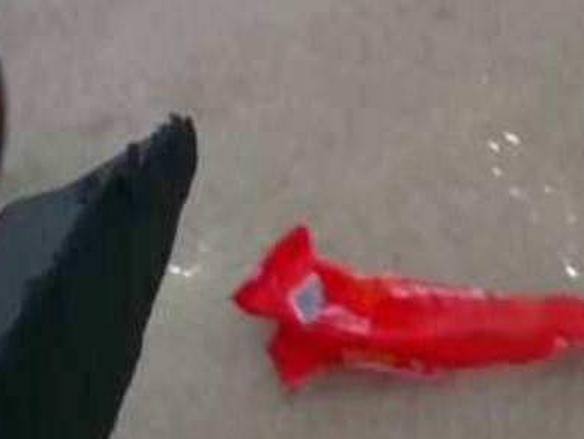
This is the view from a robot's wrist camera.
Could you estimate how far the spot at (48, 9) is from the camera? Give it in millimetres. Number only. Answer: 625
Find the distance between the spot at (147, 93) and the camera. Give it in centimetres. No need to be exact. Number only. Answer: 57
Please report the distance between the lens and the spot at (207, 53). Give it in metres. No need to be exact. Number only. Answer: 0.59
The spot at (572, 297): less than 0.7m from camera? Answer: Yep
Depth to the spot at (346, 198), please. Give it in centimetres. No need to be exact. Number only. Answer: 50
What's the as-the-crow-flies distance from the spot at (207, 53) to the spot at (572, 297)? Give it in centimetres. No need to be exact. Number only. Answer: 31
